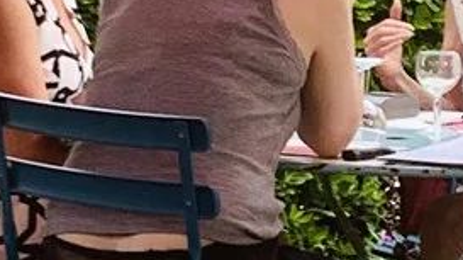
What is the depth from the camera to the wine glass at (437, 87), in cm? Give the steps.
Opposite edges: (438, 49), (438, 134)
Actual size across the line of sight ≈ 15.9 cm
Size in pixels = 134 - 49 = 85 px
Focal length ≈ 2140 px
Depth = focal length * actual size / size in pixels = 2140 * 15.9 / 85 = 400.3 cm
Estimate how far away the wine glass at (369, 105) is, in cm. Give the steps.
Opposite edges: (367, 56), (374, 132)
Actual size across the line of sight ≈ 14.8 cm
Size in pixels = sqrt((374 - 367)^2 + (132 - 56)^2) = 76 px
Depth = focal length * actual size / size in pixels = 2140 * 14.8 / 76 = 416.7 cm
